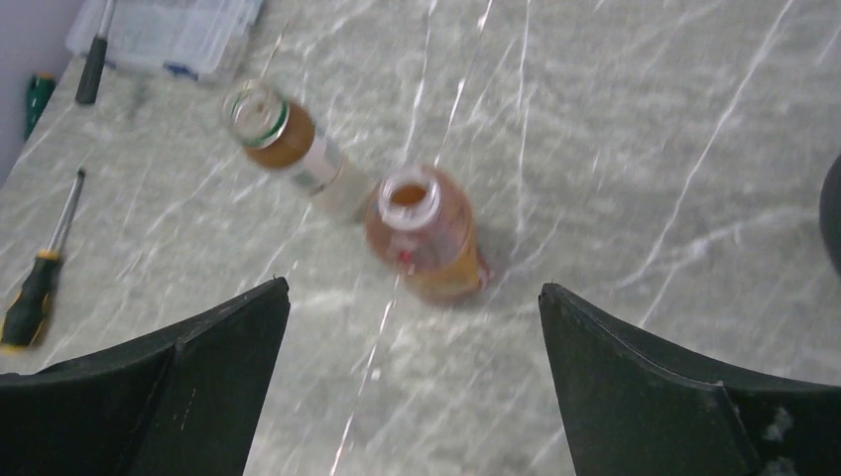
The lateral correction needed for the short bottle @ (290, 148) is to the left.
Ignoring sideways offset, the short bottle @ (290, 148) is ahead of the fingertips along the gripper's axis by 5.6 inches.
